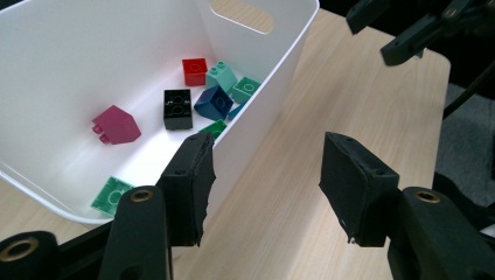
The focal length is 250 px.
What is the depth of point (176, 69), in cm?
35.6
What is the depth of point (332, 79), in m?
0.39
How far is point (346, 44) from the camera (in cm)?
44.7
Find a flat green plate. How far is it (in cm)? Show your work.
Location: (112, 194)
Opposite edges: (102, 211), (121, 181)
Apparent size = √((121 - 102)² + (211 - 181)²) = 36 px
Real size ≈ 3.1 cm
Distance = focal length · real size / apparent size = 250 · 3.1 / 36 = 21.5 cm
